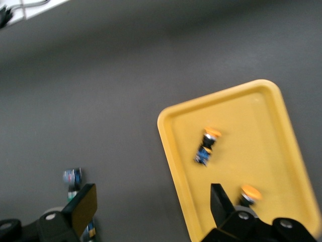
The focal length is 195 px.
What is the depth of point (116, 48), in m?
0.497
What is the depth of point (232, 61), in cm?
43.6
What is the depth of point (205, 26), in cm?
44.7
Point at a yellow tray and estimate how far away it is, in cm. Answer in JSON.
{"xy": [261, 131], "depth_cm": 42.5}
